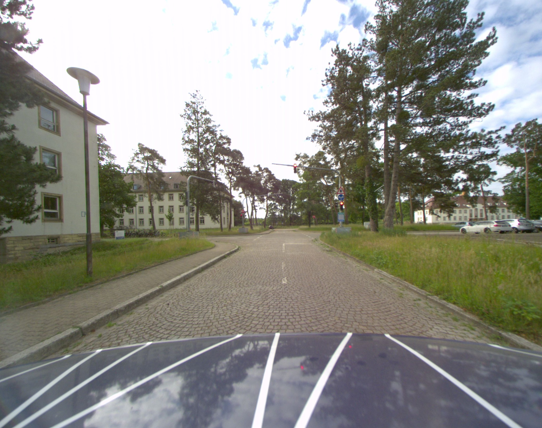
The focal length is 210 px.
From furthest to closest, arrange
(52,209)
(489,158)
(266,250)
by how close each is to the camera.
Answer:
(52,209) > (489,158) > (266,250)

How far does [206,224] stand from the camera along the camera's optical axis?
61540 millimetres

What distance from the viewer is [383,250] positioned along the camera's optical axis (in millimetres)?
7968

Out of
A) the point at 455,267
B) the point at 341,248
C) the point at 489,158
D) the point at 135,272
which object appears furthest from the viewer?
the point at 489,158

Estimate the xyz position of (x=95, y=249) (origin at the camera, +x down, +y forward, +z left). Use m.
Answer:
(3.13, 18.81, 15.07)

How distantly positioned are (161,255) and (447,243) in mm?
13627

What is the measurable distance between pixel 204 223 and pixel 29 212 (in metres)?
53.5

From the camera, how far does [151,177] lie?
164 feet

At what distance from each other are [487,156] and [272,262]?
1862 centimetres

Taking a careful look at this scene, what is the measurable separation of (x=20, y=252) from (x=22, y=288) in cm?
1563

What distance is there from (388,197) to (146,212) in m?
63.7

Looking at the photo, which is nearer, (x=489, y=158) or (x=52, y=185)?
(x=52, y=185)

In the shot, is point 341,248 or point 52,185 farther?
point 341,248

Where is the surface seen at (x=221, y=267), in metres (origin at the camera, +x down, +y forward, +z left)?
(2.25, 8.84, 2.01)

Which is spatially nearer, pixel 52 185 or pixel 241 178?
pixel 52 185

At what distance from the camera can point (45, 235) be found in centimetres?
1665

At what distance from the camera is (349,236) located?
17196 mm

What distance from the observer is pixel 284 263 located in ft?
29.0

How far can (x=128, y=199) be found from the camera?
112ft

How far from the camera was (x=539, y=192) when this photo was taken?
2253 inches

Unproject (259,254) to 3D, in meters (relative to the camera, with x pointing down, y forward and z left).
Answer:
(2.27, 11.66, 0.59)

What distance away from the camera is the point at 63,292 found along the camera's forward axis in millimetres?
4997

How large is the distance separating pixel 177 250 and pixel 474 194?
9982cm
